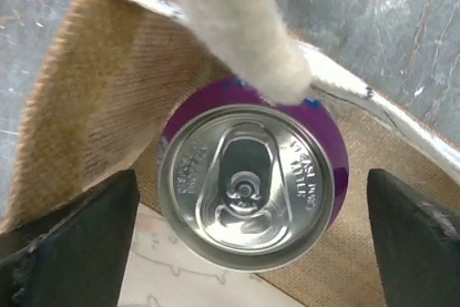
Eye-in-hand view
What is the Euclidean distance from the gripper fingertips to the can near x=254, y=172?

Right now, the can near x=254, y=172 is 21 mm from the gripper tips.

